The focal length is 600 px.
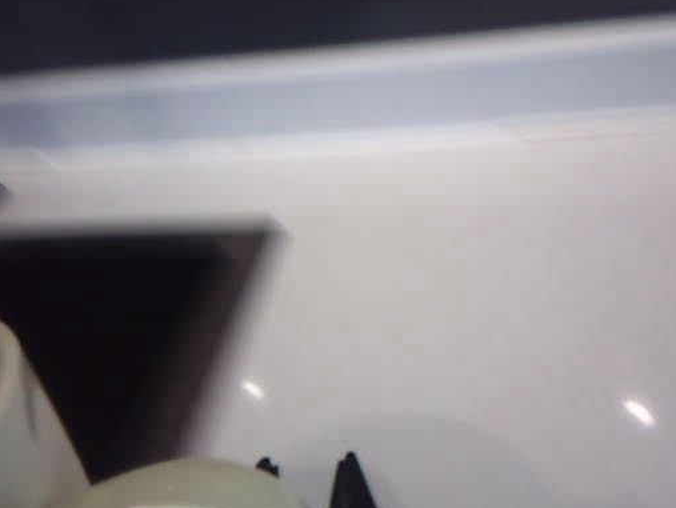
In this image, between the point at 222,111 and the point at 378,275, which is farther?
the point at 222,111

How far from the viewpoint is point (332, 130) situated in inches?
16.98

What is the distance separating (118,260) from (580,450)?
261 mm

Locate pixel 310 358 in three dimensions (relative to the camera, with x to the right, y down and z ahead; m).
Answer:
(-0.012, 0.045, 0.262)

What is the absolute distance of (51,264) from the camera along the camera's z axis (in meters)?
0.357

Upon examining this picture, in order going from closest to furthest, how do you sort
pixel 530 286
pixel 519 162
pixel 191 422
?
pixel 191 422 < pixel 530 286 < pixel 519 162

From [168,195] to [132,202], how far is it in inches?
0.92

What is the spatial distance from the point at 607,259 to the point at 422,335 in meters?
0.099

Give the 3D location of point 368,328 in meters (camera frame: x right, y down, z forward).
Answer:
(0.014, 0.033, 0.271)

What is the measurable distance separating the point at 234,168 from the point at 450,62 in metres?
0.163

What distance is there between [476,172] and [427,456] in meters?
0.206

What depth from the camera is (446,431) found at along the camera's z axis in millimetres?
220

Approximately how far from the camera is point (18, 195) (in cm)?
44.0

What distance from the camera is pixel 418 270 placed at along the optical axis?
29.9 centimetres

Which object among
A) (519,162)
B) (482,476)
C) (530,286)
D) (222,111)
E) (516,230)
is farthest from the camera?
(222,111)

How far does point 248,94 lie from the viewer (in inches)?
16.87

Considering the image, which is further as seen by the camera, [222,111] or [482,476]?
[222,111]

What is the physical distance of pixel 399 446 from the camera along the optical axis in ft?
0.715

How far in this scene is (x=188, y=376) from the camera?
0.264 meters

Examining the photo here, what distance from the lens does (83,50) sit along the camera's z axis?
45.7 cm

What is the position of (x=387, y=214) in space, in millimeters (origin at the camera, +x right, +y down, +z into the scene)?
(28, -23, 346)

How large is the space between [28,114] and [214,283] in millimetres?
260

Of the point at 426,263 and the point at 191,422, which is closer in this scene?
the point at 191,422
